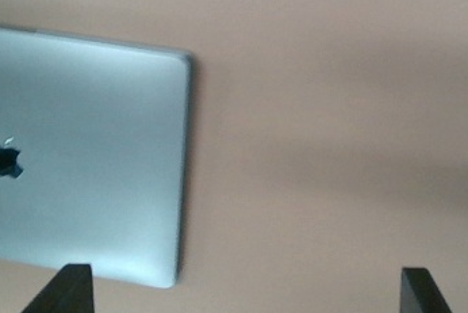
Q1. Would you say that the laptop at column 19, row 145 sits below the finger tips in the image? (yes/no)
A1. no

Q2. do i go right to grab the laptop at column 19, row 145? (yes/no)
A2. no

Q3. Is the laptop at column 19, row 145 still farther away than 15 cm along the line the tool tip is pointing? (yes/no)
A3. yes

